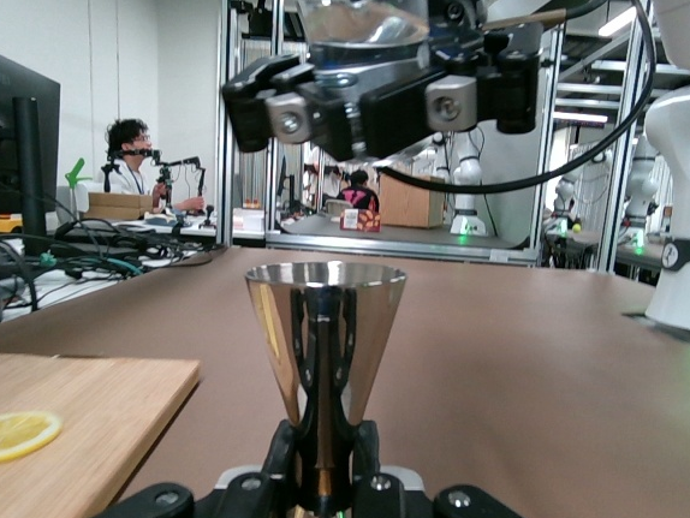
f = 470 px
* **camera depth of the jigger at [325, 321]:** 11.4 cm.
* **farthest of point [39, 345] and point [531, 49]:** Point [39, 345].
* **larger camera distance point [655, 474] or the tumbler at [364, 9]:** Point [655, 474].
